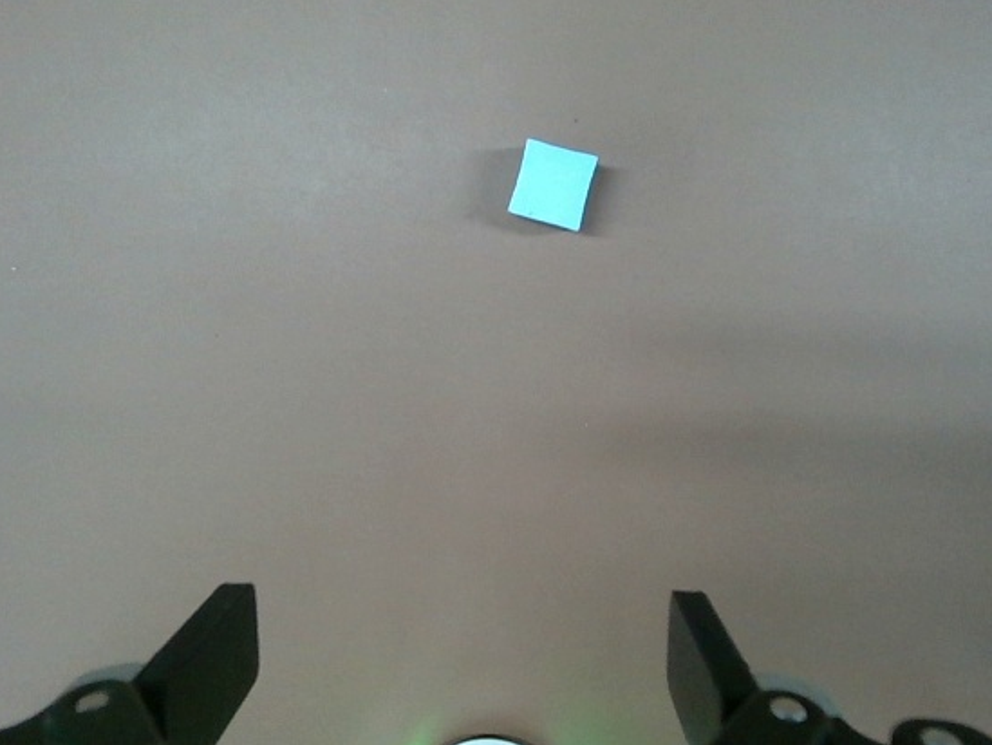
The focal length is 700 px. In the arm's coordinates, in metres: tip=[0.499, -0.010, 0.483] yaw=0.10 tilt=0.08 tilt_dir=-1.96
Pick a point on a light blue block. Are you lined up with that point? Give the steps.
Light blue block: pixel (552, 187)
Spot straight below the gripper: (516, 351)
Offset right in the image: about 0.032 m
Offset up in the image: about 0.140 m
Image right, in the arm's axes = (cos(yaw), sin(yaw)) = (cos(0.10), sin(0.10)) = (0.995, 0.100)
Image up, in the arm's axes = (-sin(yaw), cos(yaw)) = (-0.100, 0.995)
Move = offset right * image right + offset up * image up = 0.032 * (0.995, 0.100) + 0.140 * (-0.100, 0.995) = (0.018, 0.143) m
Target = tip + move = (0.499, -0.010) + (0.018, 0.143) = (0.517, 0.133) m
Distance to move = sqrt(0.018^2 + 0.143^2) = 0.144 m
Lined up (within 0.02 m)? 0.144 >= 0.02, so no
